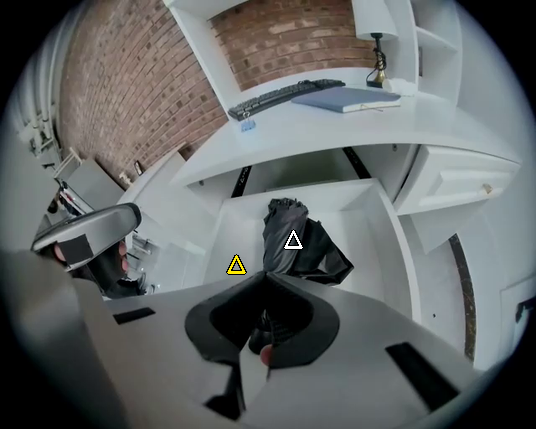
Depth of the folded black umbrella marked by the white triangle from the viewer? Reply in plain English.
Looking through the camera, the folded black umbrella marked by the white triangle is about 20.7 centimetres away.
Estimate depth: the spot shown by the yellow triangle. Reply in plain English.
The depth of the spot shown by the yellow triangle is 25.7 centimetres.
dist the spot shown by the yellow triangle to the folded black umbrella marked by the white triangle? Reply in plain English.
The vector from the spot shown by the yellow triangle to the folded black umbrella marked by the white triangle has a length of 13.9 centimetres.
